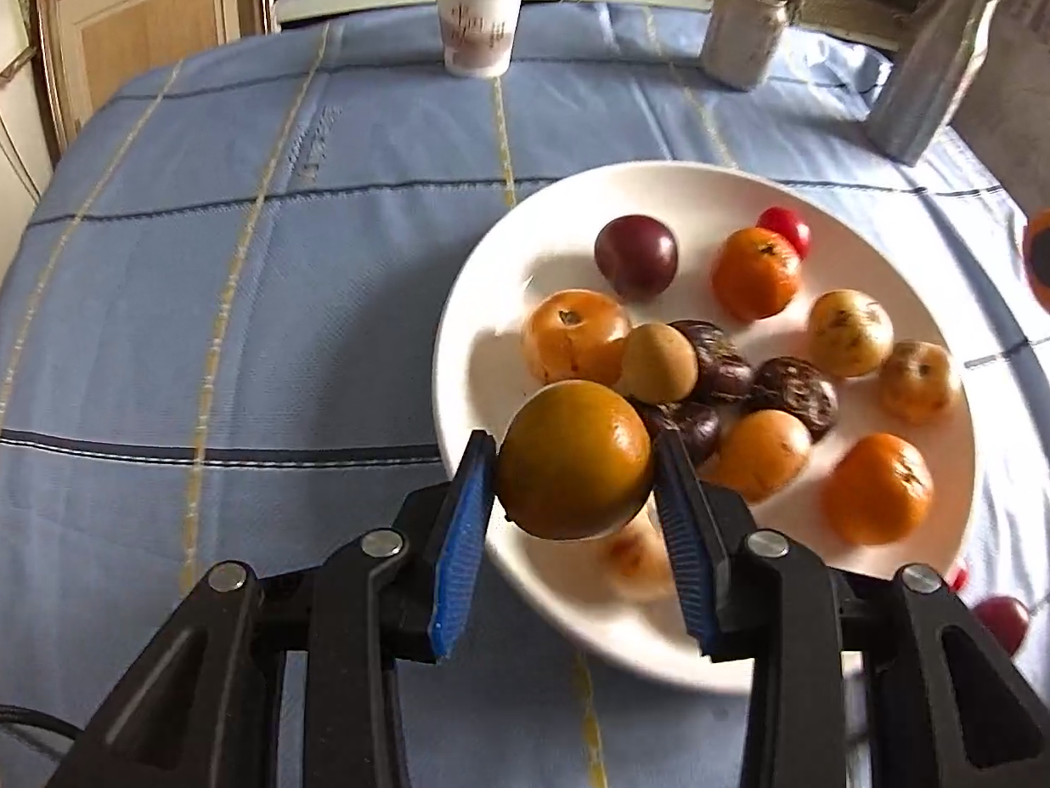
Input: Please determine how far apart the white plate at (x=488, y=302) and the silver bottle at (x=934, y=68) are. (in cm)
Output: About 41.1 cm.
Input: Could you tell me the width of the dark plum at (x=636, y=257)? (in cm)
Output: About 3.8 cm.
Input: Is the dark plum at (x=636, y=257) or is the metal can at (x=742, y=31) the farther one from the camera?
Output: The metal can.
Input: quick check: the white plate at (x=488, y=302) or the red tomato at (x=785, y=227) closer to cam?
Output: The white plate.
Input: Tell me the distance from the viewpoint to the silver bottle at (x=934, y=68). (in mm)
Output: About 326 mm.
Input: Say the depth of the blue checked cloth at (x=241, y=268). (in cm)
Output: About 24.0 cm.
